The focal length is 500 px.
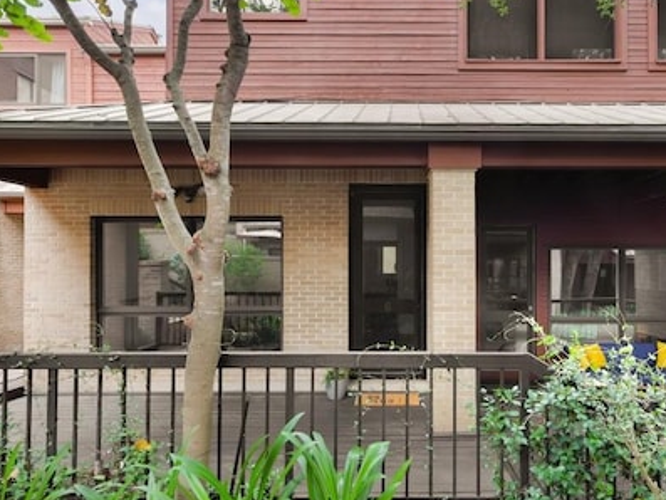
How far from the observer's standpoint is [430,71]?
23.5 feet

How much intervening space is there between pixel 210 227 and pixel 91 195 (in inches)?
202

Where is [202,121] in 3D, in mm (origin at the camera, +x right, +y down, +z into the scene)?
(-1322, -1329, 5432)

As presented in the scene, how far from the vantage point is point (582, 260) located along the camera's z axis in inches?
285

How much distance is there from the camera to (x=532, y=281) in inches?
283

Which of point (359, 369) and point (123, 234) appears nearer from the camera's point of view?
point (359, 369)

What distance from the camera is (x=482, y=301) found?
286 inches

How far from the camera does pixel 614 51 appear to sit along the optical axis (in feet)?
22.6

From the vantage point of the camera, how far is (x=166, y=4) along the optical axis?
7.62m

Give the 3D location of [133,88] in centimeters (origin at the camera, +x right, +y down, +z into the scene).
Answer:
(-112, -93, 306)

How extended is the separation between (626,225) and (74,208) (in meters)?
7.94

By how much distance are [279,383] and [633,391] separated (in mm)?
4816

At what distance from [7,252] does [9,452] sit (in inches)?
349

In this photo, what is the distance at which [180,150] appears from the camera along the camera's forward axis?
5.21m

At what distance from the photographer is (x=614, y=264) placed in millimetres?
7146

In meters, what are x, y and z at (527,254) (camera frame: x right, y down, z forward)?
(2.96, 0.06, 7.27)

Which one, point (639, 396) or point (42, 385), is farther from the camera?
point (42, 385)

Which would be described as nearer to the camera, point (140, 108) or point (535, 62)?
point (140, 108)

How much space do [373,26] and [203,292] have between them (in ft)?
18.9

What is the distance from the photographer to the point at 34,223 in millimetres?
7387

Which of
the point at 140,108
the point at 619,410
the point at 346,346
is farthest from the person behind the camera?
the point at 346,346

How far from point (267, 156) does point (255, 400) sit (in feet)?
10.5

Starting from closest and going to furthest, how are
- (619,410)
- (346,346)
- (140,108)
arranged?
(619,410) → (140,108) → (346,346)
